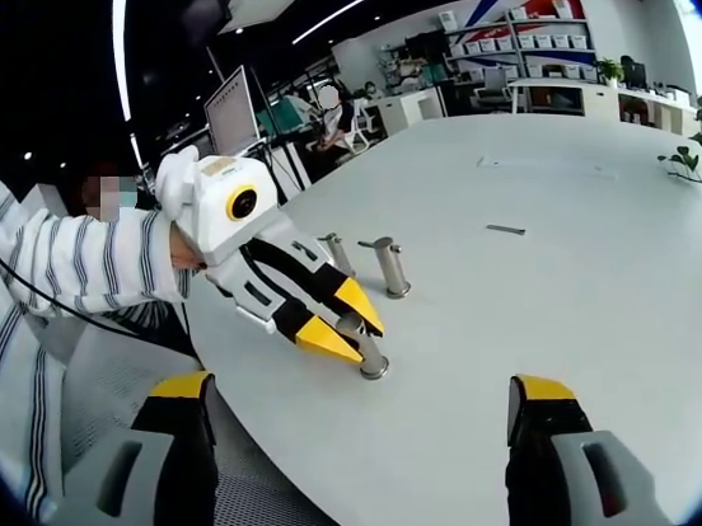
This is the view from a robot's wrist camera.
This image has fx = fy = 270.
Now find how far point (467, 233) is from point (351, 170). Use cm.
about 48.7 centimeters
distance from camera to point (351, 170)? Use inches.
about 28.9 inches
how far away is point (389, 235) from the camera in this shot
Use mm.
about 388 millimeters
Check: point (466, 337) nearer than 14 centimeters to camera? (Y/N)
N
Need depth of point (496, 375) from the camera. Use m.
about 0.173 meters
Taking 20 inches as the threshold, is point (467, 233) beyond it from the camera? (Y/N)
N
